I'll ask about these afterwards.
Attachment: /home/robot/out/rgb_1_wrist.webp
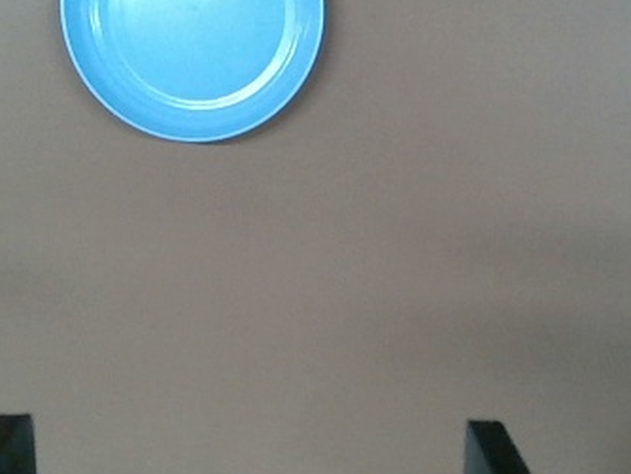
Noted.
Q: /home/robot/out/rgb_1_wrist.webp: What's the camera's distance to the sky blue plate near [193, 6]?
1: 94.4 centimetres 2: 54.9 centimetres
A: 2
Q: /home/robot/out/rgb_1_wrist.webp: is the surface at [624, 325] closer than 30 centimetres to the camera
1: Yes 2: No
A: 2
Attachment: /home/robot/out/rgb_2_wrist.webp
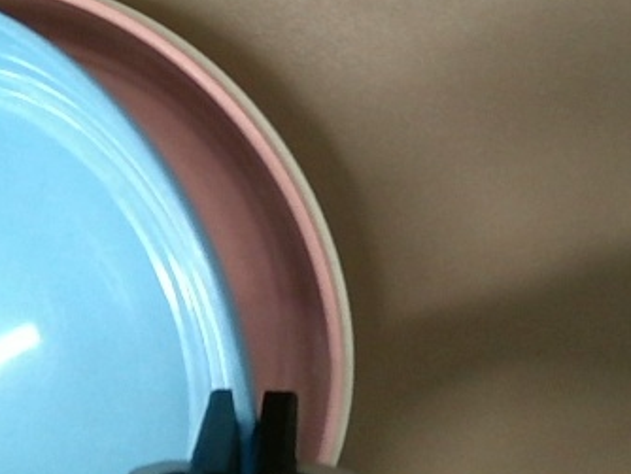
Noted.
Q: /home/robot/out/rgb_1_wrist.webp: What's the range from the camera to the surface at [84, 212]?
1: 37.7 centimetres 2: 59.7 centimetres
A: 2
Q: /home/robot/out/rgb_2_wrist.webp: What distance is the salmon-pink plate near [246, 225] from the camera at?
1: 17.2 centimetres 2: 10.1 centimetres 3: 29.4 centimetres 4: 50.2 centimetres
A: 1
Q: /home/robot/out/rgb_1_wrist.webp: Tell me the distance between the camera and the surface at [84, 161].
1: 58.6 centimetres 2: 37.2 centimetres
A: 1
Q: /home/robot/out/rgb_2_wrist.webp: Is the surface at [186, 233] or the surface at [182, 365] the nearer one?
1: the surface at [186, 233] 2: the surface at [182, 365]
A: 1
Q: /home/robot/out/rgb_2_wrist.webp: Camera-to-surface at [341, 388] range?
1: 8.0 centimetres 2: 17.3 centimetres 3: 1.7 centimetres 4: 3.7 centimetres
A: 2
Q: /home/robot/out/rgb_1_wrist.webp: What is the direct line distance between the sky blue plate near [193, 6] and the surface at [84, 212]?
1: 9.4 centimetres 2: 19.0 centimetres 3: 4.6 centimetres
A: 2
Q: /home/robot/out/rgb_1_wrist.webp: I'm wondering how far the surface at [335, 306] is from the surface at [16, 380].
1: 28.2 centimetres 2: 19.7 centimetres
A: 1
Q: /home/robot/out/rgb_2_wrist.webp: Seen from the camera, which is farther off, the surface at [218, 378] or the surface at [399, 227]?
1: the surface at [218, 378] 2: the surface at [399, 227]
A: 2
